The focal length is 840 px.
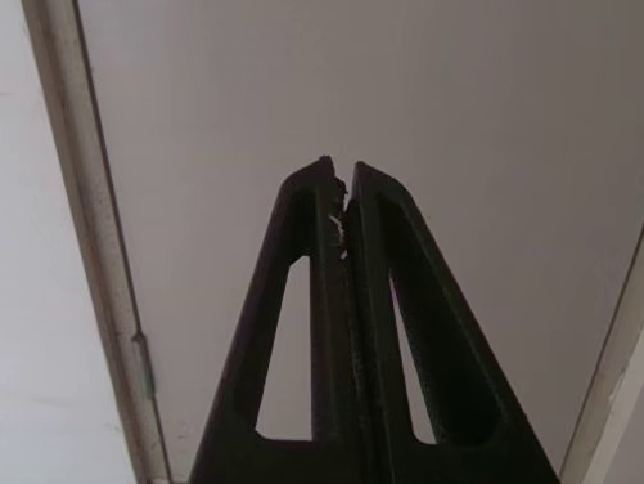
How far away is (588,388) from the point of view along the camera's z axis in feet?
3.09

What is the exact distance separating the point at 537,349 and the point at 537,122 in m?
0.29

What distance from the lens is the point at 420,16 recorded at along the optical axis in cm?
65.5

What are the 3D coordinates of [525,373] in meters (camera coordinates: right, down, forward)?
(0.218, 0.143, 0.931)

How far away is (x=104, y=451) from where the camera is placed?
3.230ft

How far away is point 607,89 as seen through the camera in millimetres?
696

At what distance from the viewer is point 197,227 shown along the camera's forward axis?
0.80 metres

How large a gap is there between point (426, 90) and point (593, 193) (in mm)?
189

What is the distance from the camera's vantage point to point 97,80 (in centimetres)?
69.1

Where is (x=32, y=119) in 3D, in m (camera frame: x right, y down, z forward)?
(-0.241, -0.102, 0.678)

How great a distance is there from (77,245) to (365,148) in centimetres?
28.2

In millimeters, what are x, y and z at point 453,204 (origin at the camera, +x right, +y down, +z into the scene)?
(118, -35, 776)

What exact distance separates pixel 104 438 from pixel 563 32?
663mm

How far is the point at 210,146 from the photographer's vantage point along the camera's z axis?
2.409ft

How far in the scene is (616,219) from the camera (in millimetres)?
785

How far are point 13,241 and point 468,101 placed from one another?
43.0 centimetres

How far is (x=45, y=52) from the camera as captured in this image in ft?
2.16

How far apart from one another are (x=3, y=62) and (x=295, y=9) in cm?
23.4
